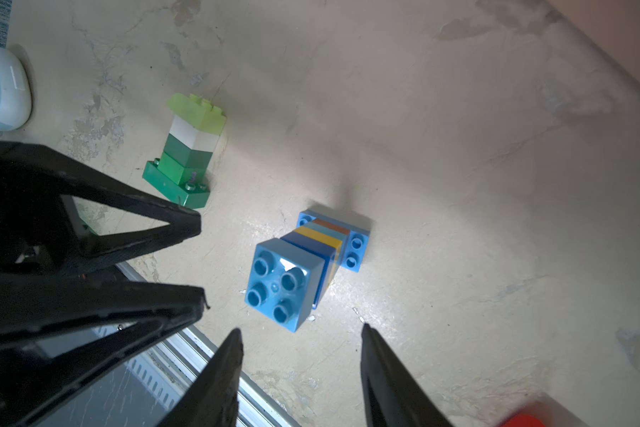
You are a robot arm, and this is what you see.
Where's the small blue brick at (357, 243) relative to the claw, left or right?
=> right
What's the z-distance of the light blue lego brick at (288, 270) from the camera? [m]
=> 0.11m
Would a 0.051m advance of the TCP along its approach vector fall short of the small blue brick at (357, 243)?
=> yes
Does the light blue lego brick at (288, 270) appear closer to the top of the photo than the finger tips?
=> yes
